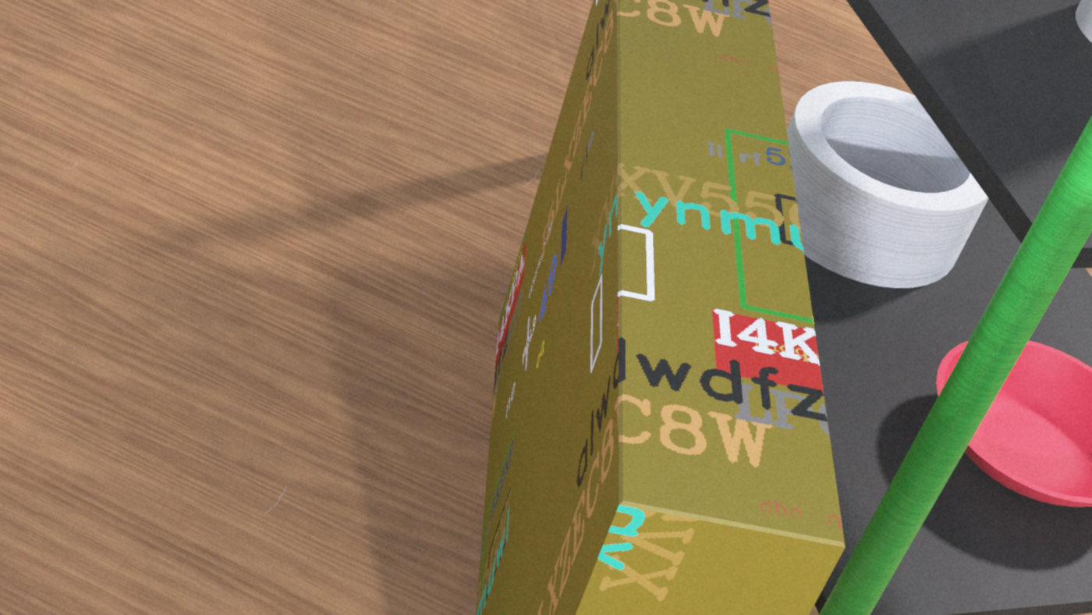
Can you tell if the bowl at (1037,427) is closer to the camera than the spot at (873,72)? Reply YES or NO.

YES

The spot at (118,164) — depth?

Roughly 74 cm

Where along the depth axis is the spot at (228,588), counting from the camera?

Roughly 58 cm

How far from the bowl at (1037,427) is the spot at (221,263)?

Roughly 36 cm

Check whether the spot at (827,153) lies at a greater depth than the spot at (452,456). Reply YES or NO.

YES

Does the gap between the lens and the spot at (221,263) exceed 200 cm? Reply YES or NO.

NO

how far is the spot at (793,585) from the spot at (827,153) in real life

Roughly 41 cm

Depth estimate for the spot at (793,585), please.

Roughly 40 cm

